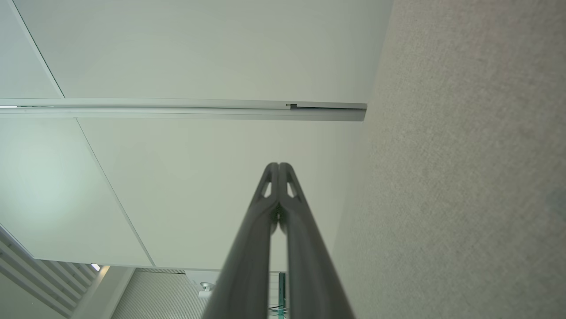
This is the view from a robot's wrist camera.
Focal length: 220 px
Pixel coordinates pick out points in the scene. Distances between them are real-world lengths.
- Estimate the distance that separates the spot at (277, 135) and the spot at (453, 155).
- 50.8 cm
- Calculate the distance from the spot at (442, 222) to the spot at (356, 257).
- 25.5 cm
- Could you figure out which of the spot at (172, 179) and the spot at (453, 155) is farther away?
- the spot at (172, 179)
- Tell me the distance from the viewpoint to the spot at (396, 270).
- 25.2 cm
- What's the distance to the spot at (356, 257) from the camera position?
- 40.1 cm
